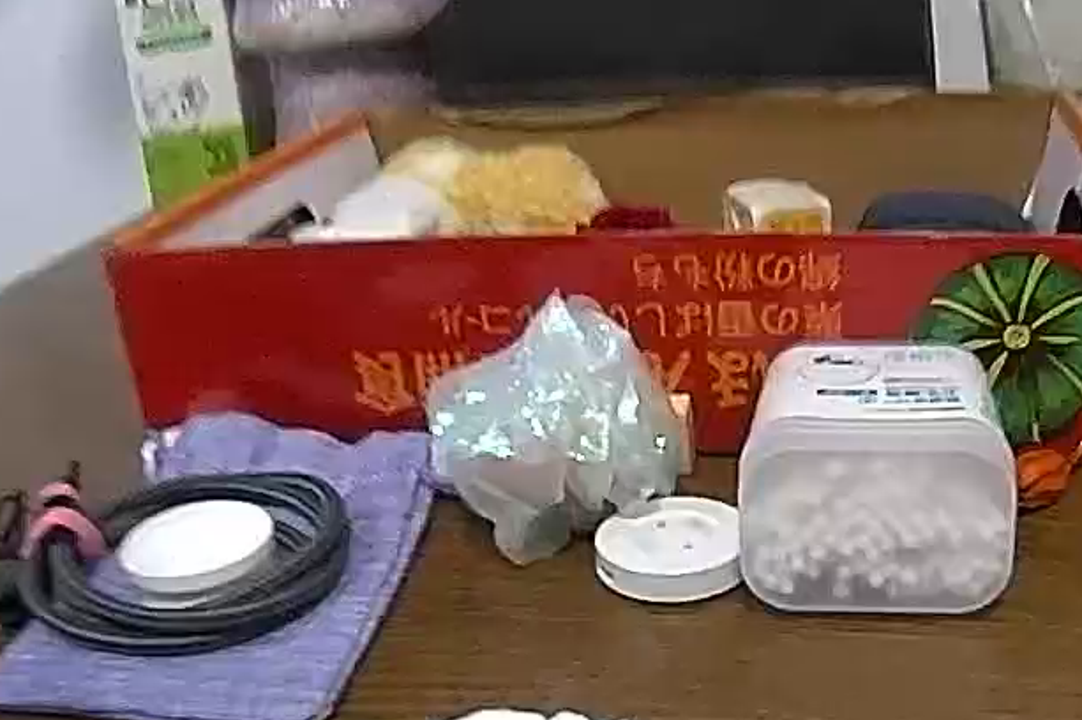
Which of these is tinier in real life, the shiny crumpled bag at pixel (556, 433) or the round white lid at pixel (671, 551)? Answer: The round white lid
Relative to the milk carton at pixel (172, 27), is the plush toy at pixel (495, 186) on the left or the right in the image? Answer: Right
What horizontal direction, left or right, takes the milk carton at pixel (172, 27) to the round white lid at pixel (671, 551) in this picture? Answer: Right
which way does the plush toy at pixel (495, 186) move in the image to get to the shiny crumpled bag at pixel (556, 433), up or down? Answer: Down
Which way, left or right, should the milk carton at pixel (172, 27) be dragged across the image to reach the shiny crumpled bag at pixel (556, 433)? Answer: Right
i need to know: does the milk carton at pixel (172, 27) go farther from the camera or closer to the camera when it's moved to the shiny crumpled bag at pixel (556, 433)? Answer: Closer
